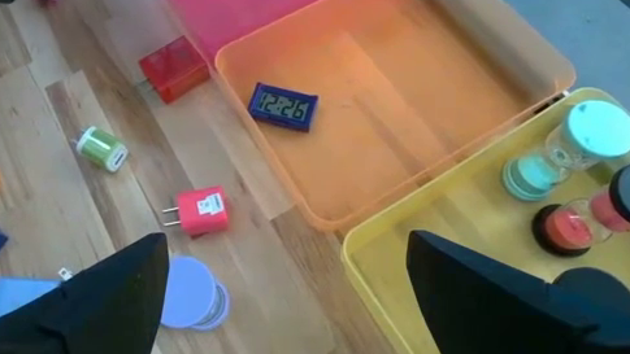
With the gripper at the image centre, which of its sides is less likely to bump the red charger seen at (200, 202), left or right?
Right.

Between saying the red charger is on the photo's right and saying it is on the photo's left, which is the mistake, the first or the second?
The first.

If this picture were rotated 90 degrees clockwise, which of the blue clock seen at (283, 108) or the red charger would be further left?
The red charger.

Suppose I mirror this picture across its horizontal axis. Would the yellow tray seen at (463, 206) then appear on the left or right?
Right.

